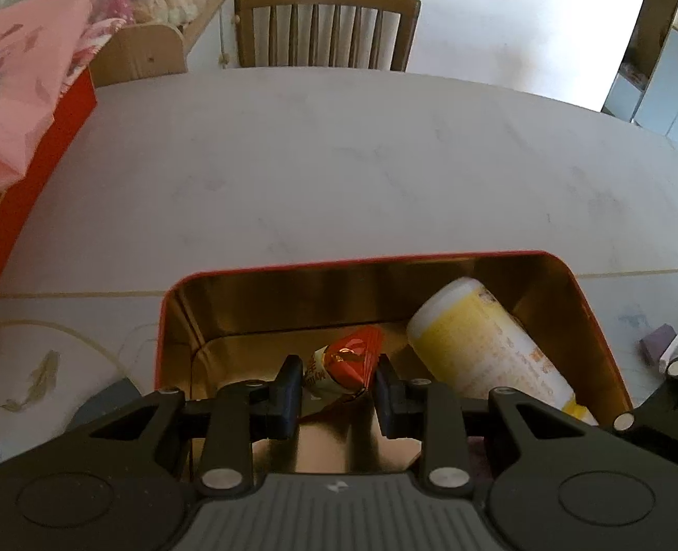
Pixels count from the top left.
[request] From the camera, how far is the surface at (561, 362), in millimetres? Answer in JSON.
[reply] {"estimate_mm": 167}
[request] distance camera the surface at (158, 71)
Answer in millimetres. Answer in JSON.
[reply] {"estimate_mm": 384}
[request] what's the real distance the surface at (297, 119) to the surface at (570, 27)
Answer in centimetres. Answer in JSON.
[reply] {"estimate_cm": 115.2}
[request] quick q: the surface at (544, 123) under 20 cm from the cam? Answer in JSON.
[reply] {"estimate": false}
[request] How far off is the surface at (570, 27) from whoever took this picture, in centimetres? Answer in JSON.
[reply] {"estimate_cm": 87.6}
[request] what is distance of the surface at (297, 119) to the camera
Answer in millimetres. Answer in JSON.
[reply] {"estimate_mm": 330}
